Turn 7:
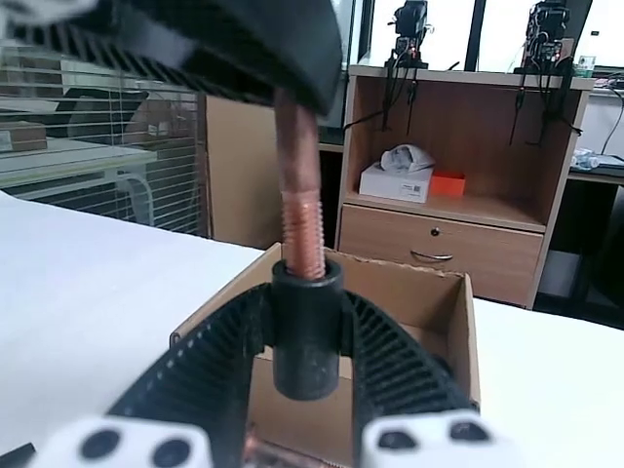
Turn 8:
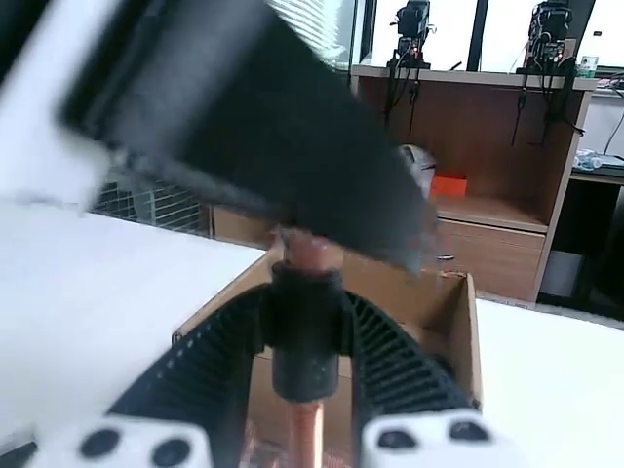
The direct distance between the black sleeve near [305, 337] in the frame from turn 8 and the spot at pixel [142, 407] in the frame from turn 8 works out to 4.9 centimeters.
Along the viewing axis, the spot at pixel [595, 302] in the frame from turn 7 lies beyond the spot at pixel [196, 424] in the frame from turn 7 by 120.4 centimeters.
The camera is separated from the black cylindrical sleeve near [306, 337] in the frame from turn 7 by 11.9 centimeters.
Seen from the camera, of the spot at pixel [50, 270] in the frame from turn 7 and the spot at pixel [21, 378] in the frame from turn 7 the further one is the spot at pixel [50, 270] in the frame from turn 7.
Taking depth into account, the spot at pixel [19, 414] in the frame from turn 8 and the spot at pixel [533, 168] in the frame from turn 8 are 107.4 centimeters apart.
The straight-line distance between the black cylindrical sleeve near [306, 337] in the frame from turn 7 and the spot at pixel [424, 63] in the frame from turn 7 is 92.6 centimeters.
